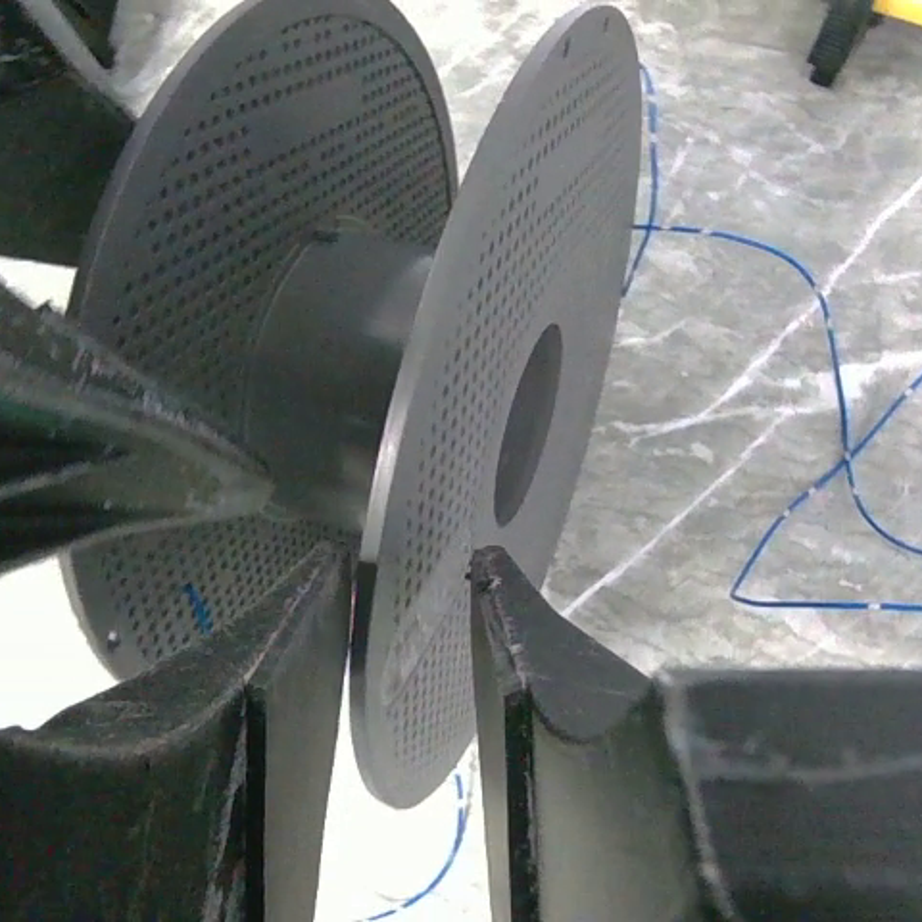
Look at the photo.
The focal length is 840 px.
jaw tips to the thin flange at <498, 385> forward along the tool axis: 3.7cm
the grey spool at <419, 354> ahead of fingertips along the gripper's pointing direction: 1.6cm
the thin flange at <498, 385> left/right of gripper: right
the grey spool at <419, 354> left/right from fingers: right by 0.2cm
